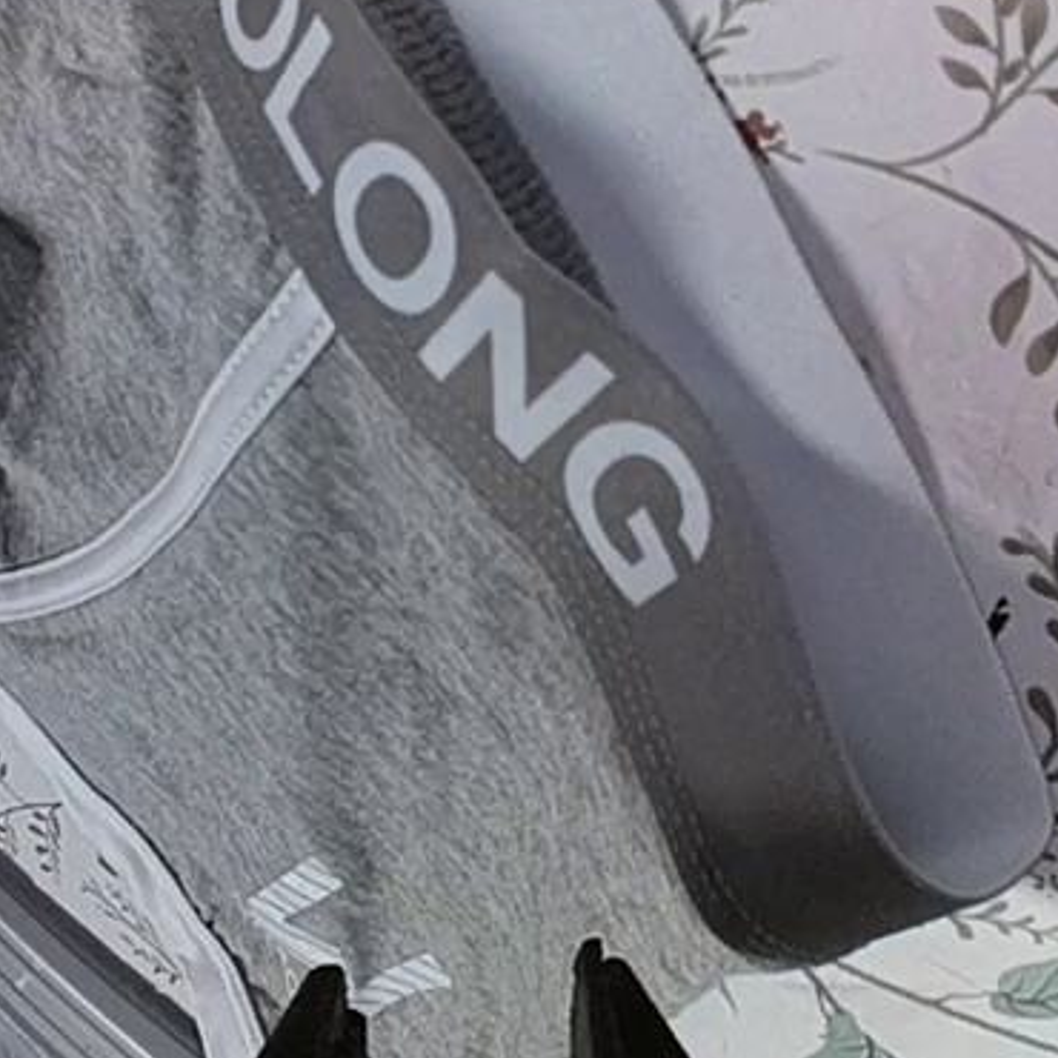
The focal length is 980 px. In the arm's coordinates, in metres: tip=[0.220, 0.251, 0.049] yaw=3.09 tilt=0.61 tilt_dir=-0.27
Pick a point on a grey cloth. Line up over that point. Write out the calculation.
Grey cloth: pixel (344, 681)
Where the gripper would land: (625, 821)
Gap right in the image ≈ -0.045 m
Gap up in the image ≈ 0.011 m
Image right, in the arm's axes = (cos(yaw), sin(yaw)) = (cos(3.09), sin(3.09)) = (-0.999, 0.052)
Image up, in the arm's axes = (-sin(yaw), cos(yaw)) = (-0.052, -0.999)
Move = gap right × image right + gap up × image up = -0.045 × (-0.999, 0.052) + 0.011 × (-0.052, -0.999) = (0.044, -0.013) m
Goal = tip + move = (0.220, 0.251) + (0.044, -0.013) = (0.264, 0.238) m
Distance to move = √(0.044² + (-0.013)²) = 0.046 m
Lined up to begin with (within 0.02 m)? 0.046 ≥ 0.02, so no
